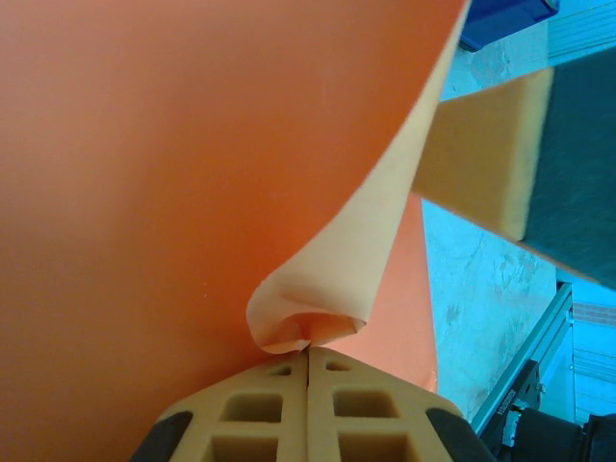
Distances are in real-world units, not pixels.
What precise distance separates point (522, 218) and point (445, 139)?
25 mm

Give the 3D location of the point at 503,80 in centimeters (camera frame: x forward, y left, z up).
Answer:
(38.0, -20.3, 15.3)

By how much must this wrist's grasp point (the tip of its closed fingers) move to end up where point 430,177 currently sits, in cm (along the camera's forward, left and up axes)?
(0.1, -2.9, 4.8)

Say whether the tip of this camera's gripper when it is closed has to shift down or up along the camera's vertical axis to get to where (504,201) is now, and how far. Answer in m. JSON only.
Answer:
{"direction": "up", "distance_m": 0.041}

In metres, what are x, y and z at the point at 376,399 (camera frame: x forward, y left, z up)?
(0.072, -0.014, -0.032)

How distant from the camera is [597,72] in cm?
7.2

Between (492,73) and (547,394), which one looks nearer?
(492,73)

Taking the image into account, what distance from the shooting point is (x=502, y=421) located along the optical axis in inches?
15.85

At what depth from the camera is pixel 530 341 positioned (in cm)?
48.2

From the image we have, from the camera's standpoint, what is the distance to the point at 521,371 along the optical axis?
0.46 meters

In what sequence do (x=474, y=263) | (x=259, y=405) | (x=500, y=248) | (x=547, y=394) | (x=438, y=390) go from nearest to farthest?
(x=259, y=405) → (x=438, y=390) → (x=474, y=263) → (x=500, y=248) → (x=547, y=394)

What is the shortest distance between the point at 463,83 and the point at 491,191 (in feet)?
0.91

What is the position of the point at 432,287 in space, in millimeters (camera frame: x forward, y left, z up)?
(299, -102, -45)

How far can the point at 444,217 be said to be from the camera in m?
0.31

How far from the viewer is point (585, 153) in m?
0.07

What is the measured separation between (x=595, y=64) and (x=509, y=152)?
0.068ft

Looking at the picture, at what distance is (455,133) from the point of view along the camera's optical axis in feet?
0.29

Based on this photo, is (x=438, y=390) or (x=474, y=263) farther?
(x=474, y=263)

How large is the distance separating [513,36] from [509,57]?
2.7cm

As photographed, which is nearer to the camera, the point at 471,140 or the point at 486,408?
the point at 471,140

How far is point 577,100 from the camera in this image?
7.4 cm

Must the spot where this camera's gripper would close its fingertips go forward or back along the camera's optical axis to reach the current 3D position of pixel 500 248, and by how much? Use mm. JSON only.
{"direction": "forward", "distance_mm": 301}

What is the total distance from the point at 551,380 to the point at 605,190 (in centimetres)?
62.2

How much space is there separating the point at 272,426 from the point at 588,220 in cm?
7.4

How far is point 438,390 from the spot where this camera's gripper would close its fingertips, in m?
0.27

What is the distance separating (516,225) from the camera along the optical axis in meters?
0.08

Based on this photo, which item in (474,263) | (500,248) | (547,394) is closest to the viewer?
(474,263)
